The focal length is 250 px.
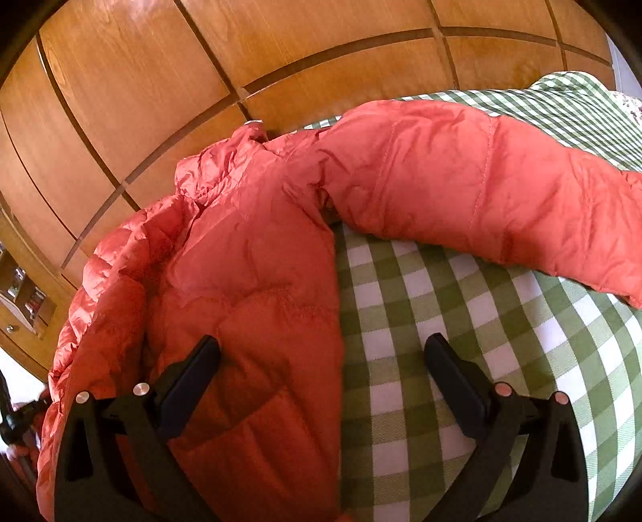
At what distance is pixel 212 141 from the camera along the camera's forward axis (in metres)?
0.419

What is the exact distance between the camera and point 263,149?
11.14 inches

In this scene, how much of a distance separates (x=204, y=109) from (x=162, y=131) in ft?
0.360

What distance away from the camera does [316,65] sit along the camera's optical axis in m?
0.325

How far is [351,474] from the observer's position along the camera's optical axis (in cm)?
8.7

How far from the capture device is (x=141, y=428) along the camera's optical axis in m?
0.044

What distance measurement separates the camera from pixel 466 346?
0.356 feet

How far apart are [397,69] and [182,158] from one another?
475mm

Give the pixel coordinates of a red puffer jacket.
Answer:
[249, 257]

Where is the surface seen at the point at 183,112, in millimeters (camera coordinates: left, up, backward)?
(276, 317, -356)

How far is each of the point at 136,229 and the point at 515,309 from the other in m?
0.347

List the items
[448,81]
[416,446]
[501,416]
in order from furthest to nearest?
[448,81] → [416,446] → [501,416]

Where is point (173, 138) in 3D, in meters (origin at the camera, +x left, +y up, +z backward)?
(0.315, 0.282, -0.393)

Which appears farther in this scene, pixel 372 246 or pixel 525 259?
pixel 372 246

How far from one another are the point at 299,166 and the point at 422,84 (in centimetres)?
39.5

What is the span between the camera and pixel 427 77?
1.104ft

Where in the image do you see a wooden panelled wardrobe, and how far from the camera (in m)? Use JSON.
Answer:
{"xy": [201, 80], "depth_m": 0.314}

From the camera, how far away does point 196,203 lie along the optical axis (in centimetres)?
32.5

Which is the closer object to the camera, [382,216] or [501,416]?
[501,416]
